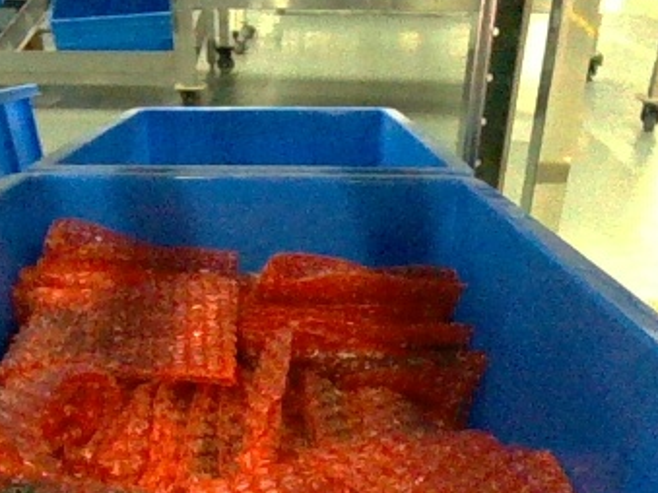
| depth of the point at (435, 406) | 48.9 centimetres |
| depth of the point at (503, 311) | 45.9 centimetres |
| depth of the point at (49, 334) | 46.3 centimetres |
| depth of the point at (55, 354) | 43.8 centimetres |
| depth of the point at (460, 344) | 51.1 centimetres |
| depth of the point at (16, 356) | 43.9 centimetres |
